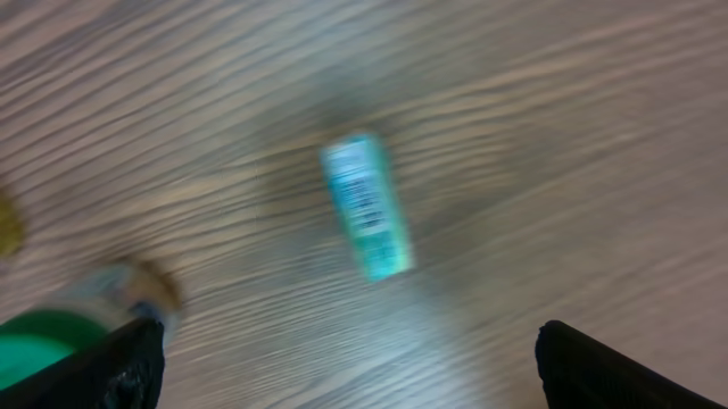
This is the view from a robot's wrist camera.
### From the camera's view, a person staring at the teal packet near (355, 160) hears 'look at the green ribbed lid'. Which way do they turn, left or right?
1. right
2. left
2. left

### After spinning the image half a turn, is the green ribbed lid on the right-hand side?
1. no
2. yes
2. yes

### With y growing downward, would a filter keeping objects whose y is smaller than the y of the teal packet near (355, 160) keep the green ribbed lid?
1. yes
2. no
2. no

